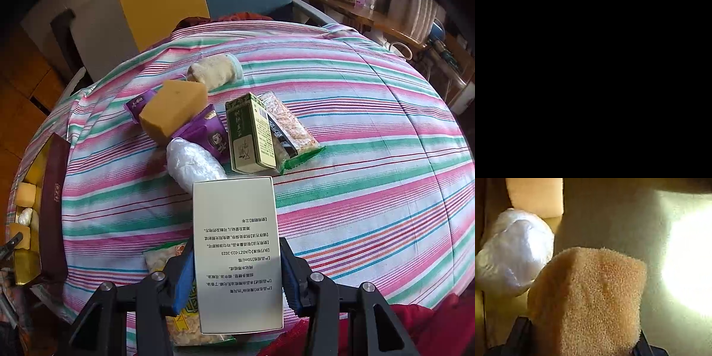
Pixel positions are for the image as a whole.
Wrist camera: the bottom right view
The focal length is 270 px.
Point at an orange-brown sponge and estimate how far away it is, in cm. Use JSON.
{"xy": [589, 324], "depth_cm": 9.6}
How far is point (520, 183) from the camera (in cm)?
14.6
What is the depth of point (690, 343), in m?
0.164
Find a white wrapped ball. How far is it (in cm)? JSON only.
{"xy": [514, 253], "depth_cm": 12.8}
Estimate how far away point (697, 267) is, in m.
0.196
